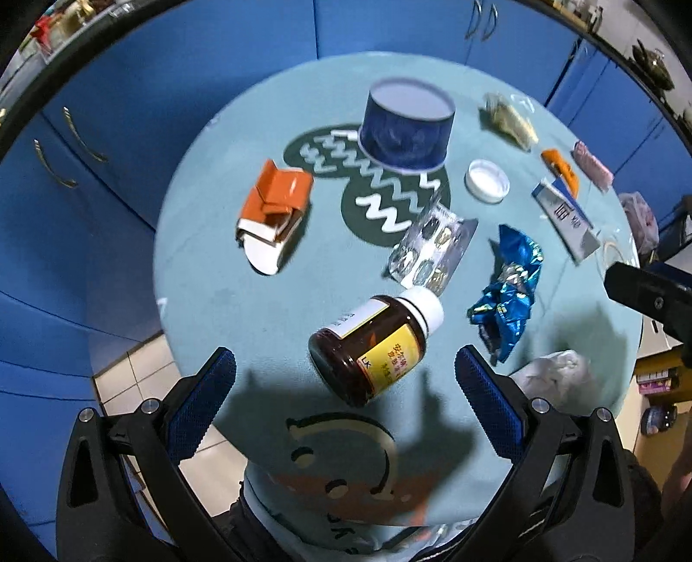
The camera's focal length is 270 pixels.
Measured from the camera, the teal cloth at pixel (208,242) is 7 inches away.
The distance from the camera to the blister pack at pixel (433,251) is 7 inches.
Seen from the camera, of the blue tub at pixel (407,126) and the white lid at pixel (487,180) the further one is the white lid.
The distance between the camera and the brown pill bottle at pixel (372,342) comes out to 4 inches.
